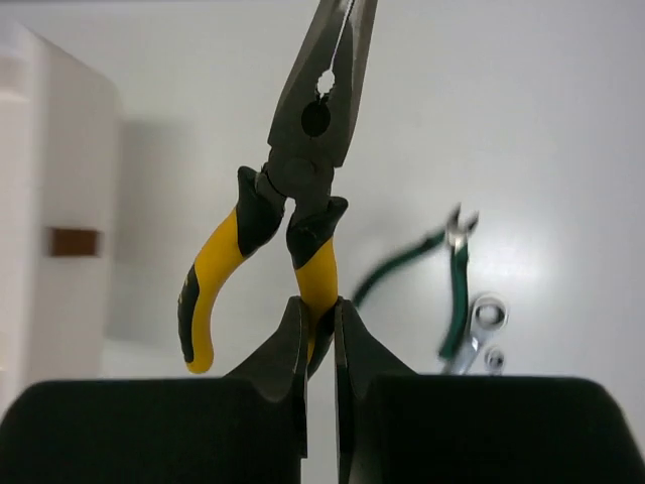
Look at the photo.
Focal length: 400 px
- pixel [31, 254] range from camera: 25.9 cm
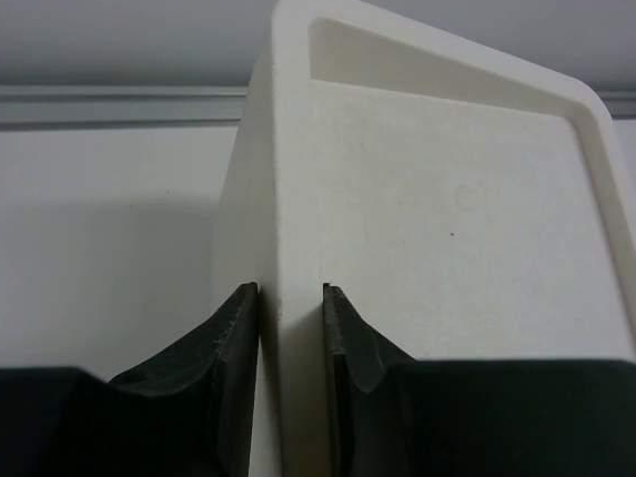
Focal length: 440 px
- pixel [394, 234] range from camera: 17.1 cm
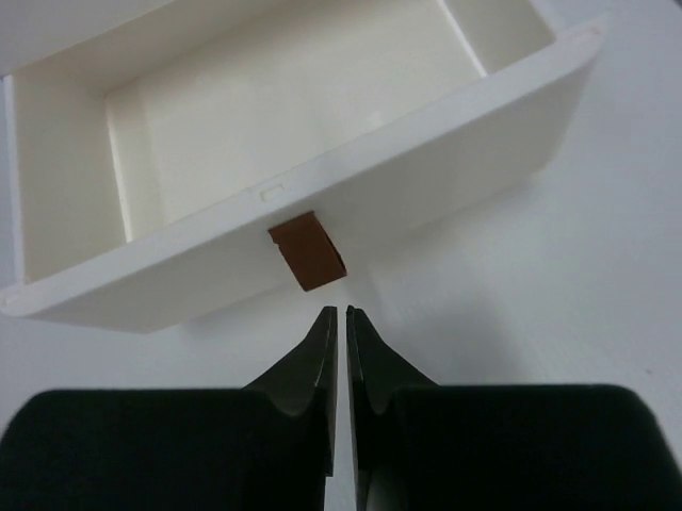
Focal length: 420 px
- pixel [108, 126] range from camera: 31.2 cm
